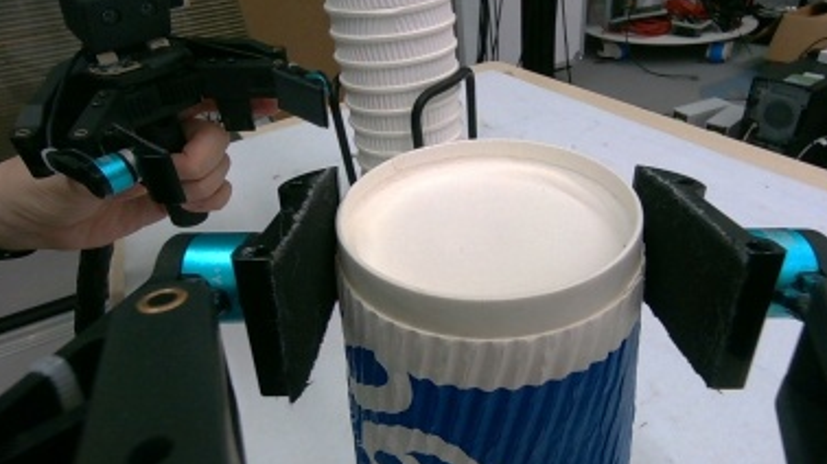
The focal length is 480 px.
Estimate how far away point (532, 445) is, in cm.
8.1
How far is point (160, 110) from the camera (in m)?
0.250
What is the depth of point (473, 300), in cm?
7.2
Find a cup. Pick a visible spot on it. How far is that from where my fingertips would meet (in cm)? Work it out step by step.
Where the fingertips would meet: pixel (486, 254), depth: about 11.2 cm
Cup: pixel (488, 327), depth: about 7.3 cm
Ahead = object depth - fingertip depth = 7.3 - 11.2 = -3.9 cm
Right of the fingertips: about -0.3 cm
Down from the fingertips: about 0.9 cm
Total distance = sqrt(ahead^2 + right^2 + down^2) = sqrt((-3.9)^2 + (-0.3)^2 + 0.9^2) = 4.0 cm
